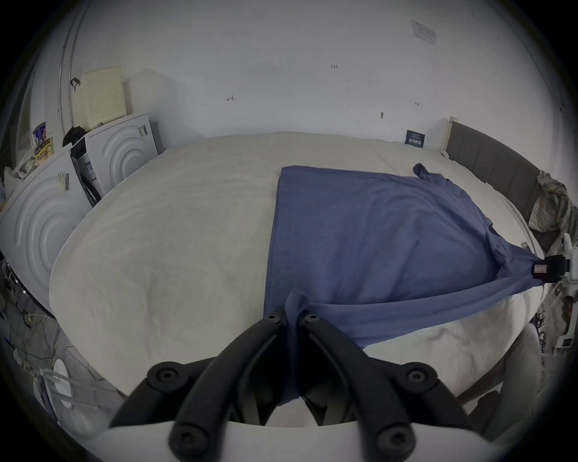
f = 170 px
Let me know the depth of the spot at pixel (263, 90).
Estimated at 31.6 inches.
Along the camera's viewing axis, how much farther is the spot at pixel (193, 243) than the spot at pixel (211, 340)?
Estimated 4.0 inches.
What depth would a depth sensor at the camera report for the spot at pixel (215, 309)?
About 7.1 inches from the camera.
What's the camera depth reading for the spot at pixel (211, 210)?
Somewhere near 12.4 inches.
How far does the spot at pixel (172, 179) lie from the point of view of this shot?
Somewhere near 17.6 inches.
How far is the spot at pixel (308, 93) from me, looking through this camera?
That's 31.9 inches.
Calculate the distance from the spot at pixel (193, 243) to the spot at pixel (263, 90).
Roughly 40.5 inches in a straight line.
